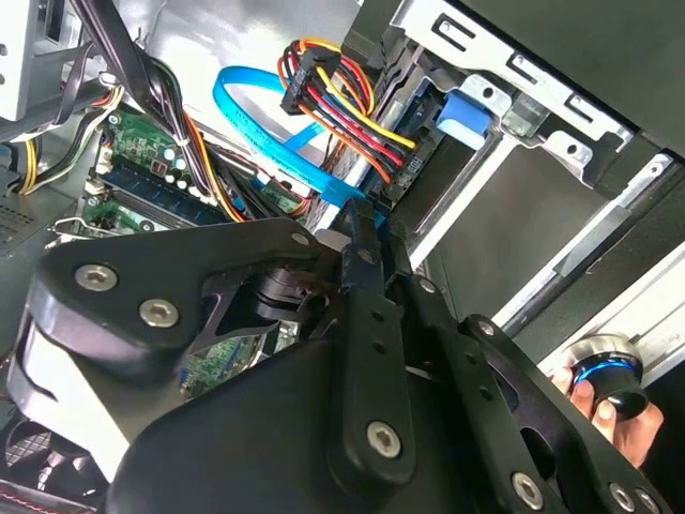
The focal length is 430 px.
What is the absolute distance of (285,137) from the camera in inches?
12.17

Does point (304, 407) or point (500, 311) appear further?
point (500, 311)

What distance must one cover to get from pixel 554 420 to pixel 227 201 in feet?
0.732

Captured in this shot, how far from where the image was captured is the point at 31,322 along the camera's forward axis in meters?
0.066

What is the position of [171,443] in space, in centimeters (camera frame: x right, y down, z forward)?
(-2.2, 2.5, 5.6)

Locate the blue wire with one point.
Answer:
[244, 125]

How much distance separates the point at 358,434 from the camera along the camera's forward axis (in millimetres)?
61

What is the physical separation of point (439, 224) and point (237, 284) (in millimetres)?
94

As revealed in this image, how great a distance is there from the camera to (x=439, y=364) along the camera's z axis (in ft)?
0.307

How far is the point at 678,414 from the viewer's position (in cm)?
44.3

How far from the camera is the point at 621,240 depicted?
142mm

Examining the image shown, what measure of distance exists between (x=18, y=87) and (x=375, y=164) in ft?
0.405

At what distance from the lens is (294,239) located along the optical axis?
0.367ft

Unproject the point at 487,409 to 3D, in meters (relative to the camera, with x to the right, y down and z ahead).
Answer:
(0.028, 0.029, 0.079)

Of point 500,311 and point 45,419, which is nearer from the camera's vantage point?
point 45,419

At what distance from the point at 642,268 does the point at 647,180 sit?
3.1 centimetres

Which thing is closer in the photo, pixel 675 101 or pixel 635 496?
pixel 635 496

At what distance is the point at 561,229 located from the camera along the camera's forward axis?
0.183m
